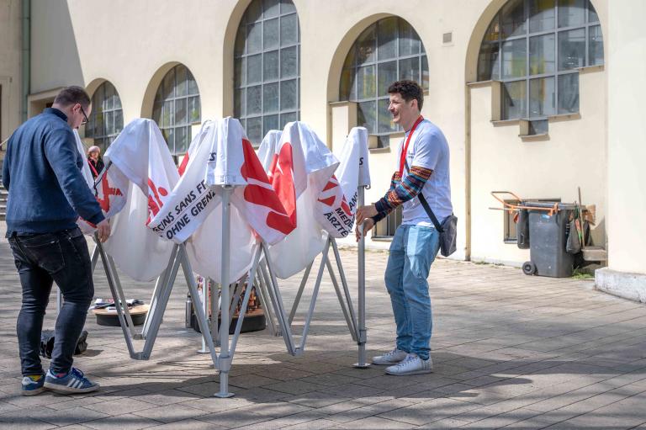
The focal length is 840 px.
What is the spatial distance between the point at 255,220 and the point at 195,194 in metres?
0.43

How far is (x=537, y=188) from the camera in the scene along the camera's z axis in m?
14.3

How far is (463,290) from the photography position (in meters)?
11.2

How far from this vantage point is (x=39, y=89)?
28188 mm

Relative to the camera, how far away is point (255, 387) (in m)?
5.53

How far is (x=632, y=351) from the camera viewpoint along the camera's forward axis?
22.3ft

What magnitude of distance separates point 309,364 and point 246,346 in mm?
906

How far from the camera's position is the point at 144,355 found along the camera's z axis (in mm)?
5785

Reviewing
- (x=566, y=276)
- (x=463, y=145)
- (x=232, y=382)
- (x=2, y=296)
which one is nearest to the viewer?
(x=232, y=382)

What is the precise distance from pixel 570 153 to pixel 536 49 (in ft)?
6.98

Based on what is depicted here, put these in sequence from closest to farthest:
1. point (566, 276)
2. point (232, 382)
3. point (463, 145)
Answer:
1. point (232, 382)
2. point (566, 276)
3. point (463, 145)

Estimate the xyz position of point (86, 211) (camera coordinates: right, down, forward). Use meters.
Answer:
(-1.44, -0.02, 5.09)

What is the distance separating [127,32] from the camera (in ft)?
79.2

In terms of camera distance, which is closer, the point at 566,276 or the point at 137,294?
the point at 137,294

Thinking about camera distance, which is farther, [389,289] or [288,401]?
[389,289]

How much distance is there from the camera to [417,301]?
19.2ft

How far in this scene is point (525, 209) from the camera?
13336 millimetres

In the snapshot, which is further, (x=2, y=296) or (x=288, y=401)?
(x=2, y=296)

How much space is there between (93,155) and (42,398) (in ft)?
36.8

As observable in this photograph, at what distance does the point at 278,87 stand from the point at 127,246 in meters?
14.1

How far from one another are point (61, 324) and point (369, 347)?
2.74 meters

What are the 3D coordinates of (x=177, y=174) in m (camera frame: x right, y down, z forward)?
(-1.04, -0.29, 6.02)

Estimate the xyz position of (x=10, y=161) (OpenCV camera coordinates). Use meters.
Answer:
(-2.03, -0.35, 5.45)
